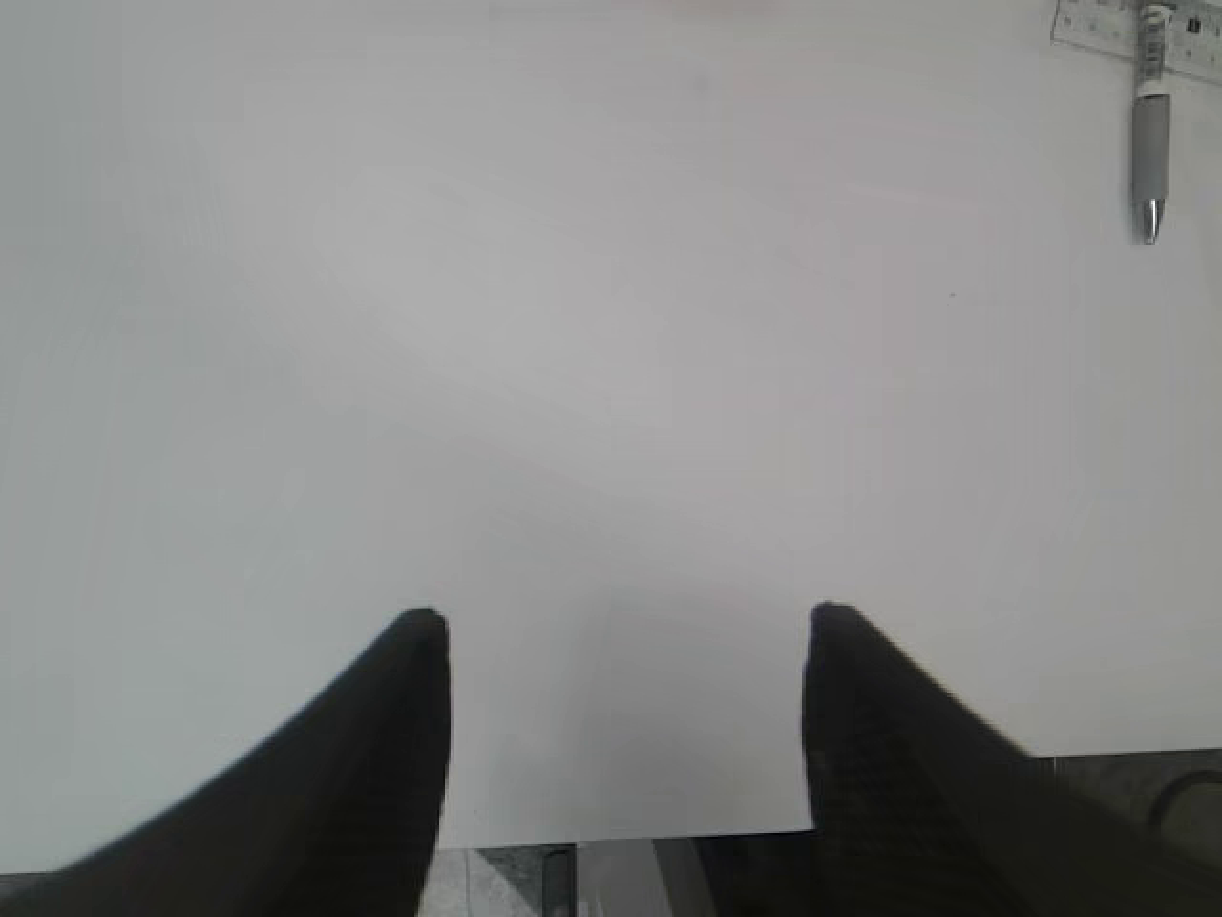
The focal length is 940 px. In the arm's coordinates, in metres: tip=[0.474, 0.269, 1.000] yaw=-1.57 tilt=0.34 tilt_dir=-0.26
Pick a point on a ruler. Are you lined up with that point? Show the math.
Ruler: pixel (1194, 56)
Where the gripper would land: (564, 487)
Offset right in the image: about 0.240 m
Offset up in the image: about 0.167 m
Image right, in the arm's axes = (cos(yaw), sin(yaw)) = (cos(-1.57), sin(-1.57)) = (0.001, -1.000)
Image up, in the arm's axes = (-sin(yaw), cos(yaw)) = (1.000, 0.001)
Move = offset right * image right + offset up * image up = 0.240 * (0.001, -1.000) + 0.167 * (1.000, 0.001) = (0.167, -0.240) m
Target = tip + move = (0.474, 0.269) + (0.167, -0.240) = (0.641, 0.029) m
Length of the move = sqrt(0.167^2 + (-0.240)^2) = 0.292 m
Lined up (within 0.02 m)? 0.292 >= 0.02, so no
